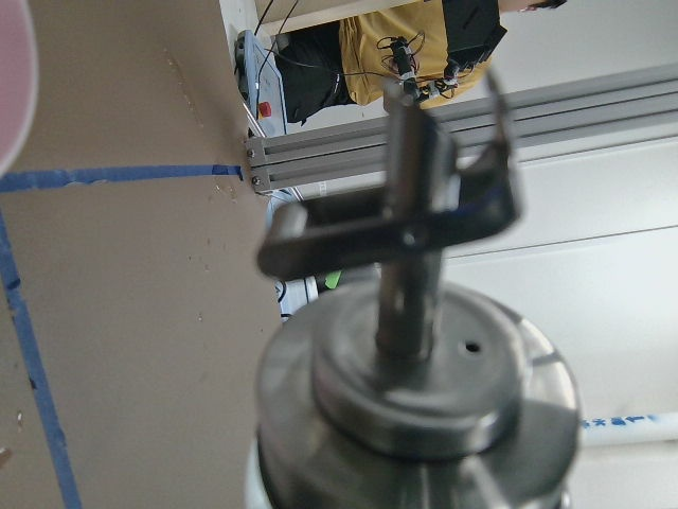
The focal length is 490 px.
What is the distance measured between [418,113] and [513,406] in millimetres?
77

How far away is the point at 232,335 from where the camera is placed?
1.585 feet

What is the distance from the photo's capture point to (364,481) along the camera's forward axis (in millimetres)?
119

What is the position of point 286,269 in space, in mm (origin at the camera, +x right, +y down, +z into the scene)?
(-15, 5, 133)

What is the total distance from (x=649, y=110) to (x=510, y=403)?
20.32 inches

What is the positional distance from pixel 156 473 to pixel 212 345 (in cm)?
13.0

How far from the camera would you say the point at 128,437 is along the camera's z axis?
0.303 metres

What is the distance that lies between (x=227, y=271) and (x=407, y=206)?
39.9cm

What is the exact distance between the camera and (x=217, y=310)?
45.8 cm

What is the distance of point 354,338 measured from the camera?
0.143 metres

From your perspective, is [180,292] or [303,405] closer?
[303,405]

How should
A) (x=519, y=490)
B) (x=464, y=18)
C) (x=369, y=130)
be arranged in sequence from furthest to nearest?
(x=464, y=18) → (x=369, y=130) → (x=519, y=490)

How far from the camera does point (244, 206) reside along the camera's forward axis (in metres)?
0.565

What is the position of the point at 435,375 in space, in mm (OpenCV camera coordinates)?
(26, 33, 131)

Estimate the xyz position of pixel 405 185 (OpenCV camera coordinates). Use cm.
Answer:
(1.5, -1.6, 11.6)

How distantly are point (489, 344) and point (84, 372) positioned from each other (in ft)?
0.759

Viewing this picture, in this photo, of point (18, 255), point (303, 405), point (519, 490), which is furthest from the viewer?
point (18, 255)

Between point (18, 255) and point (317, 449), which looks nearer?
point (317, 449)

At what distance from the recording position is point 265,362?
0.152 metres

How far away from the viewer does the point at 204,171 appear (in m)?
0.472

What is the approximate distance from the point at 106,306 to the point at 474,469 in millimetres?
252

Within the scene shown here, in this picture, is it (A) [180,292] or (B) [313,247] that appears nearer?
(B) [313,247]

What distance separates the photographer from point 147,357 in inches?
13.16
